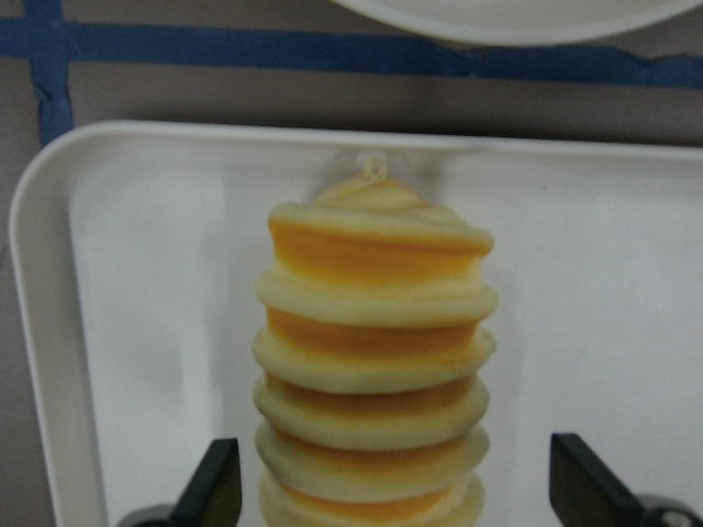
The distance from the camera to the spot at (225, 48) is 139 mm.
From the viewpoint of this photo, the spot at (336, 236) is 117 mm away.
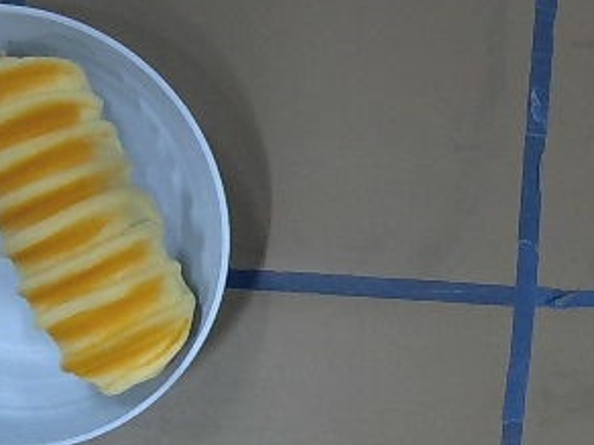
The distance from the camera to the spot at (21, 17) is 431 mm.
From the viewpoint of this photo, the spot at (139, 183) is 458 mm away.
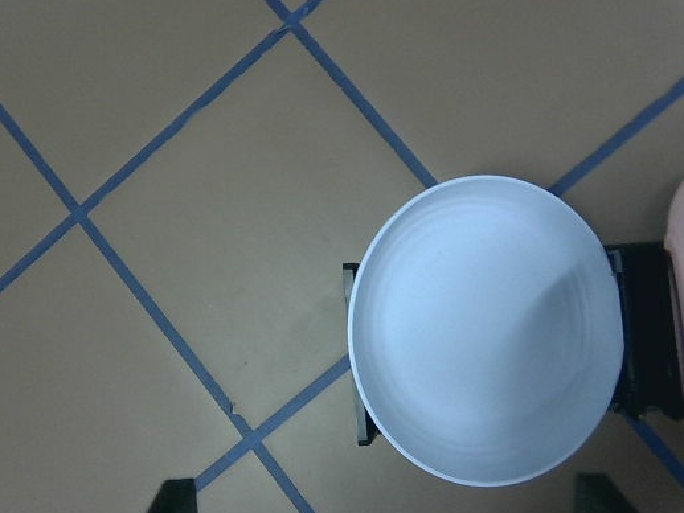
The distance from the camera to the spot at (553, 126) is 463 mm.
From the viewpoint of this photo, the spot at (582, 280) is 418 mm away.
